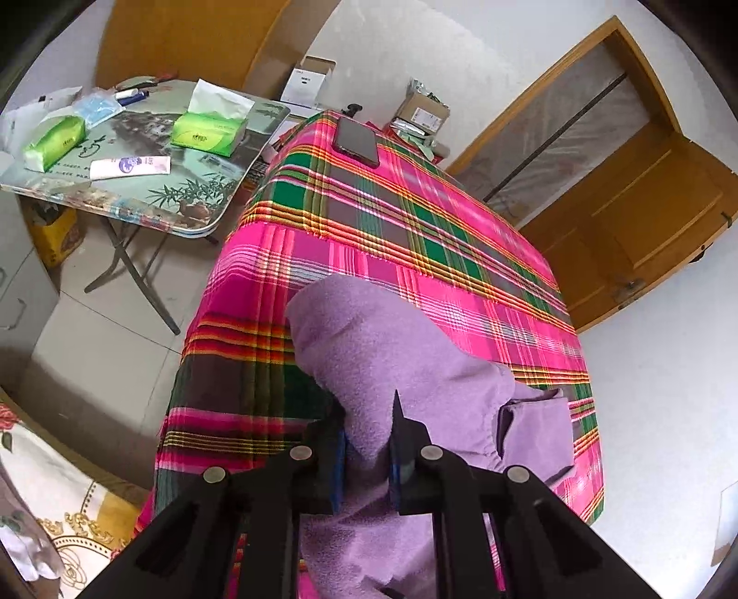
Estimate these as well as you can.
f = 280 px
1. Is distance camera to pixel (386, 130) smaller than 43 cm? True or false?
False.
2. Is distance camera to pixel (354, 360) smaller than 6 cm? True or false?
False.
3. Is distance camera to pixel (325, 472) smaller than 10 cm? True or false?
True.
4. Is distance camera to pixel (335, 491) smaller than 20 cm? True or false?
True.
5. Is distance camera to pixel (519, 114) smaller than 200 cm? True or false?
True.
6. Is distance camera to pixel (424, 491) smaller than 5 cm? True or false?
False.
